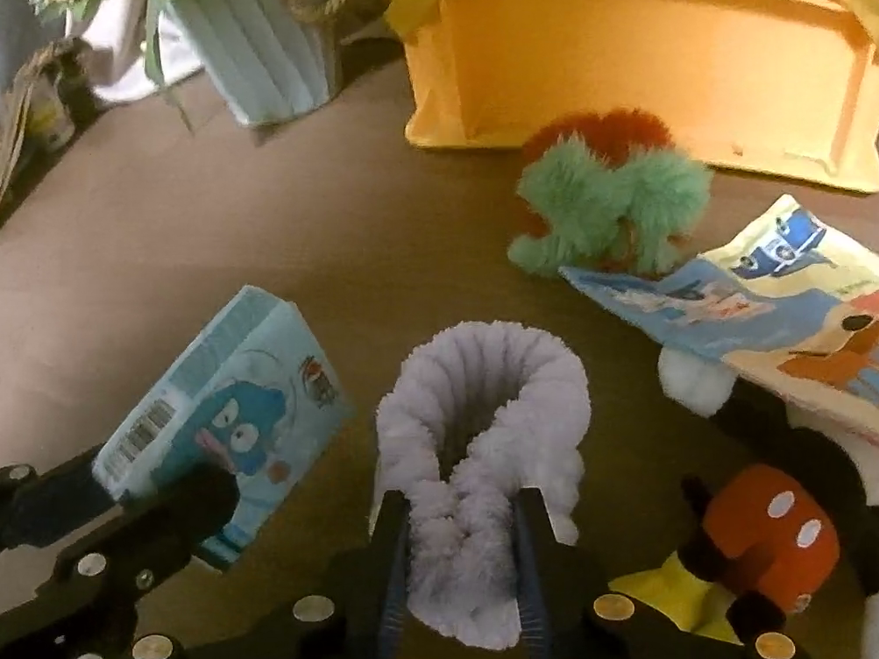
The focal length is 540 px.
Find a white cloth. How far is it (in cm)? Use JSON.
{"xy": [469, 417], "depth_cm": 14.1}
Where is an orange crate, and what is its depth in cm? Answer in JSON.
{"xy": [654, 10], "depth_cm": 20.6}
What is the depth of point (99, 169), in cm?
41.0
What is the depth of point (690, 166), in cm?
17.9
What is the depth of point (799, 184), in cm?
25.4
